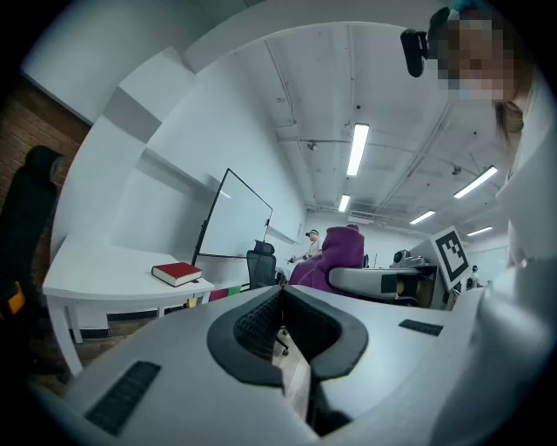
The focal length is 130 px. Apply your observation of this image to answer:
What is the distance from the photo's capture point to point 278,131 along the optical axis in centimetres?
217.8

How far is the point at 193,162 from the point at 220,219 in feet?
1.972

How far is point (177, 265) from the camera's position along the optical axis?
2.172 ft

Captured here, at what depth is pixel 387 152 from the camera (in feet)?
6.815

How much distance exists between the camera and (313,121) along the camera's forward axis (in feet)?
6.350

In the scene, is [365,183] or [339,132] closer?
[339,132]

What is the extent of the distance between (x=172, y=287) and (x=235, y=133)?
65.14 inches

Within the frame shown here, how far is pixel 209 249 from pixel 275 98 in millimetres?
2245

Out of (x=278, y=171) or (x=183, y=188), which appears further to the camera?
(x=278, y=171)

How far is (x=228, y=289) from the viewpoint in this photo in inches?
58.33

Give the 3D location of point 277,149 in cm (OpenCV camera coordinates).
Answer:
(-5.1, -142.4, 243.8)

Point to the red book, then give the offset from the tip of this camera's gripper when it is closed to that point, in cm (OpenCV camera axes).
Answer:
(177, 273), offset (-53.4, 22.1, 43.9)

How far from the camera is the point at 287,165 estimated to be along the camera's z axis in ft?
9.913

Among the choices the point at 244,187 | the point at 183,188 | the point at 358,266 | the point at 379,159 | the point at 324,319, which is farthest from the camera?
the point at 379,159

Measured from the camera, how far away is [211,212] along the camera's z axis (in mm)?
1155

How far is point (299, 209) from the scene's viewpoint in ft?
15.069

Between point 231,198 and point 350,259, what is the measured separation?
4.602ft

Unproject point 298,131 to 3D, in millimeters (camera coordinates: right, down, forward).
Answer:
(318, -1542, 2024)
